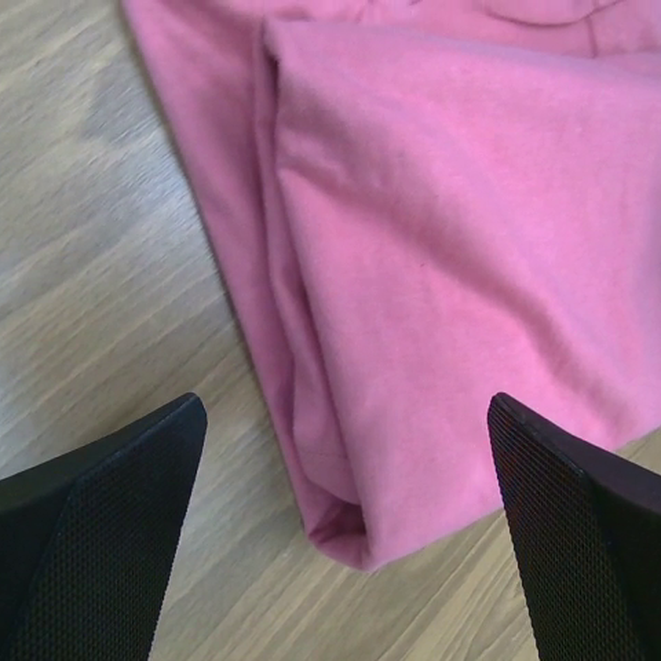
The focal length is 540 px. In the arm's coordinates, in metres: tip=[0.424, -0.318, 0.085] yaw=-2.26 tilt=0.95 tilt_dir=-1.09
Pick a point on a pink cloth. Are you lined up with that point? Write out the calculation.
Pink cloth: pixel (462, 196)
Where the gripper would land, going straight down: (275, 384)
Error right in the image ≈ 0.052 m
Error up in the image ≈ 0.065 m
Image right, in the arm's axes = (cos(yaw), sin(yaw)) = (cos(-2.26), sin(-2.26)) = (-0.636, -0.772)
Image up, in the arm's axes = (-sin(yaw), cos(yaw)) = (0.772, -0.636)
Move = error right × image right + error up × image up = 0.052 × (-0.636, -0.772) + 0.065 × (0.772, -0.636) = (0.017, -0.081) m
Target = tip + move = (0.424, -0.318) + (0.017, -0.081) = (0.441, -0.399) m
Distance to move = √(0.017² + (-0.081)²) = 0.083 m
Lined up (within 0.02 m)? 0.083 ≥ 0.02, so no
